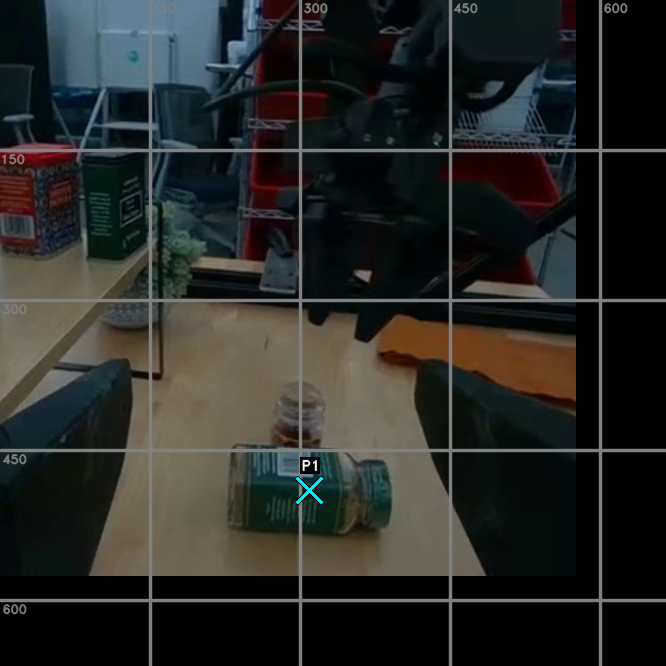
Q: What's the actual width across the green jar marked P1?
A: The estimated width of the green jar marked P1 is 2.1 in.
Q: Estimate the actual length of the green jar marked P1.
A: The maximum extent of the green jar marked P1 is roughly 4.2 in.
